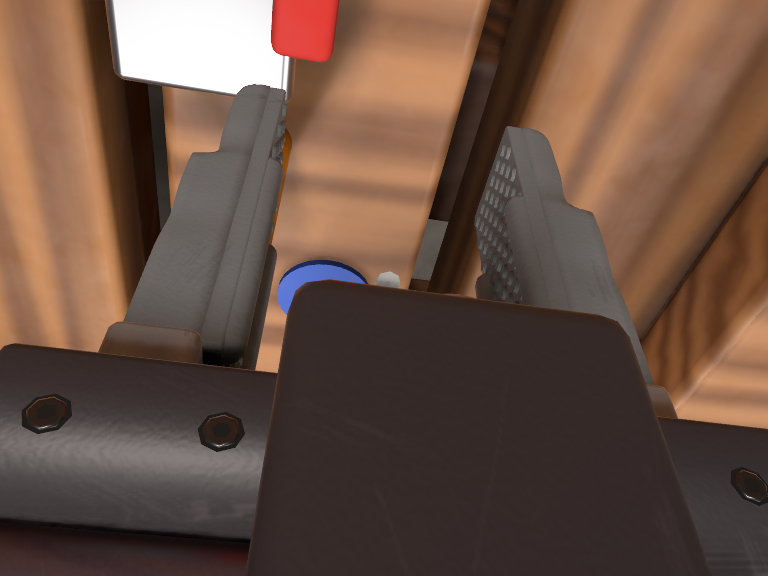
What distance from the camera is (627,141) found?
1.021 feet

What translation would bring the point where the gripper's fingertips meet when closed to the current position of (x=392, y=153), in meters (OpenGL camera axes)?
(0.003, 0.035, -0.163)

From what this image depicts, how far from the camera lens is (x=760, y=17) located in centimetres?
26.9

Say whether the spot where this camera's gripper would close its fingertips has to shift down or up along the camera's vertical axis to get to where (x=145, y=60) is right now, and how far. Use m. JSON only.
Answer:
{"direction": "up", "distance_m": 0.043}

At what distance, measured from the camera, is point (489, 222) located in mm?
152

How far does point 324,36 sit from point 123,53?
0.067 m

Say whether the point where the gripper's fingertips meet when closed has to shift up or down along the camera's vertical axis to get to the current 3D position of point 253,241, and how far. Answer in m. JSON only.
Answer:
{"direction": "down", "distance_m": 0.024}

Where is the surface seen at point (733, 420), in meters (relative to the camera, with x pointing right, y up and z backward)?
(0.200, -0.076, -0.370)

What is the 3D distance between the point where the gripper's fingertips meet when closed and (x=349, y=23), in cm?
14.4

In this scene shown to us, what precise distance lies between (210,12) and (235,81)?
0.076ft

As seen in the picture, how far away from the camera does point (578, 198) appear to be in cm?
33.5

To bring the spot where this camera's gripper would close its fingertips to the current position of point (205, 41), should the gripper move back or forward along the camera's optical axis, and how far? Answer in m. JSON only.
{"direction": "forward", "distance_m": 0.051}

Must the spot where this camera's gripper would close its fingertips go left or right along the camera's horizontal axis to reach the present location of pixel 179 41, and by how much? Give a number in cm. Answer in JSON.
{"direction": "left", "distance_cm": 6.6}

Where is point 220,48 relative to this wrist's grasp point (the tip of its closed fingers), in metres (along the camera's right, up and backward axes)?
(-0.054, 0.046, -0.053)

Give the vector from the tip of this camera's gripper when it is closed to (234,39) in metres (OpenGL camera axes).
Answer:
(-0.049, 0.048, -0.051)

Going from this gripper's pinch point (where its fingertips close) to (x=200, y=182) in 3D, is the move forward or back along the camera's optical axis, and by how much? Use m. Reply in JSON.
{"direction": "back", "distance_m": 0.042}

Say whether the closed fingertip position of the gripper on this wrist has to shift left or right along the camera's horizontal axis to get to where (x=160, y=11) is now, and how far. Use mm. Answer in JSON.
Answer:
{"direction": "left", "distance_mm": 70}

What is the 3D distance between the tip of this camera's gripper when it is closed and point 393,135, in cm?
16.1

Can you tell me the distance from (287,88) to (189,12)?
38 mm

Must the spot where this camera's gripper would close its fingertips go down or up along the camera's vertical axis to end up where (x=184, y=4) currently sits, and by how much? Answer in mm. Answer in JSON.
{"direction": "up", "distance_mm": 56}
